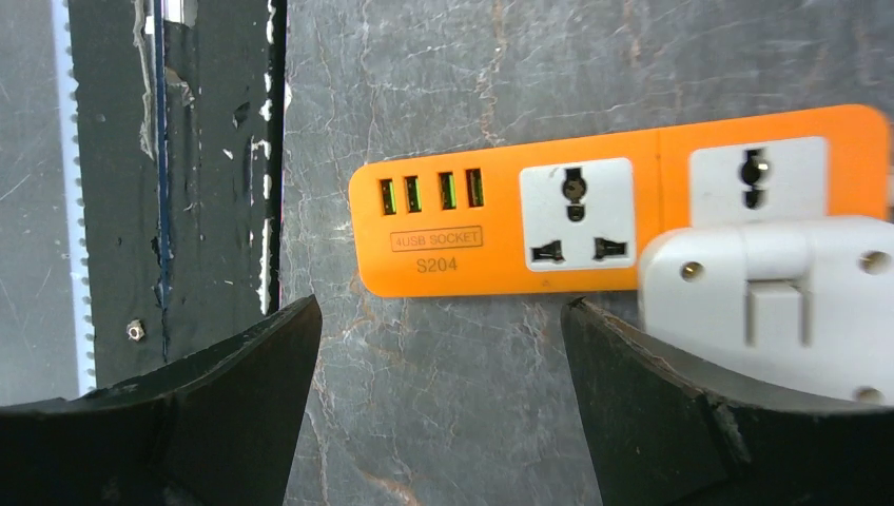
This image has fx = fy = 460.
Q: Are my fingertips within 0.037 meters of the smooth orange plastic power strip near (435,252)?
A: yes
